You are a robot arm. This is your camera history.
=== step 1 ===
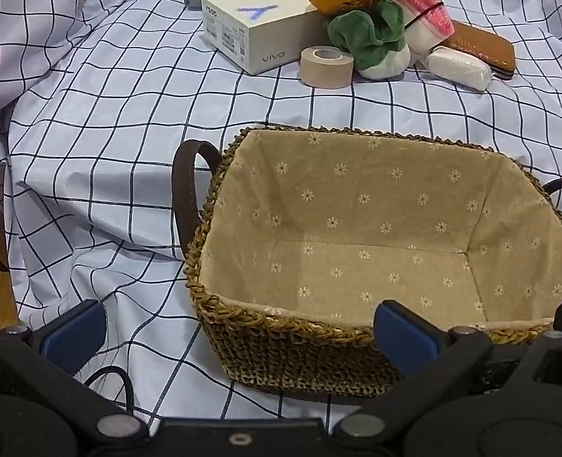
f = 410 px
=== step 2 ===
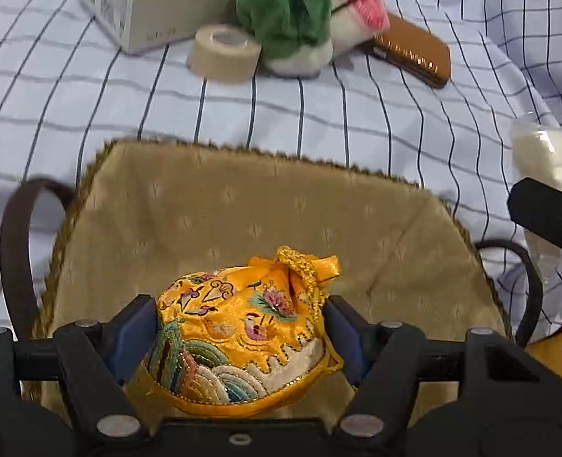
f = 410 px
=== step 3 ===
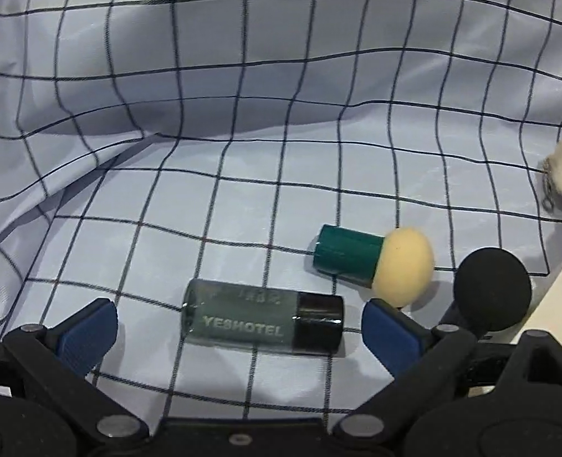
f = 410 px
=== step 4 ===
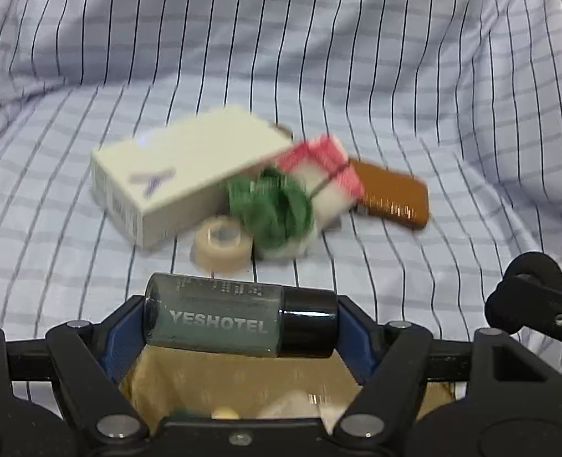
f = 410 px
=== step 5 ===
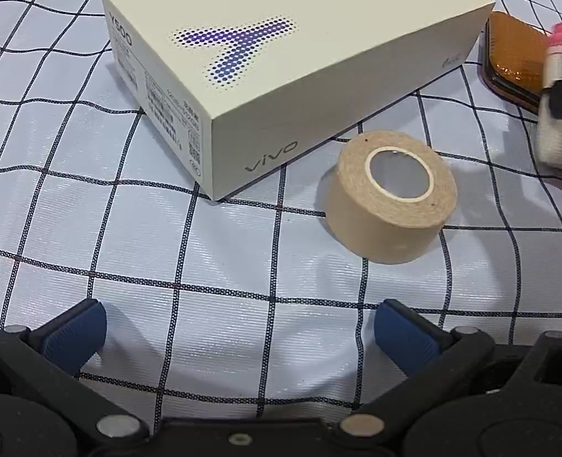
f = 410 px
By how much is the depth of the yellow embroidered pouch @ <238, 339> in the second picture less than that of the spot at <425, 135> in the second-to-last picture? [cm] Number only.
44.5
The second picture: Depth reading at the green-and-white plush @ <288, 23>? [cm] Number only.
25.8
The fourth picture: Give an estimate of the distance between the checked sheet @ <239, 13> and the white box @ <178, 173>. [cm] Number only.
29.7
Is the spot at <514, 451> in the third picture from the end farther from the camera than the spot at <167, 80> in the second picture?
no
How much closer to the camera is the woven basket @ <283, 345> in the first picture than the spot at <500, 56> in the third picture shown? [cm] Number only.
4.3
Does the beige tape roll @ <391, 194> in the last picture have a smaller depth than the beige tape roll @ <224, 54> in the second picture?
yes
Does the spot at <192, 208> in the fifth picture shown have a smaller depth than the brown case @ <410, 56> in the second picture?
yes
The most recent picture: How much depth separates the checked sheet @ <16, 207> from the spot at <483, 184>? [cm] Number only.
3.0
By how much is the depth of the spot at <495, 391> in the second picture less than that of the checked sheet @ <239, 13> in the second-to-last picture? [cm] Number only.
44.1
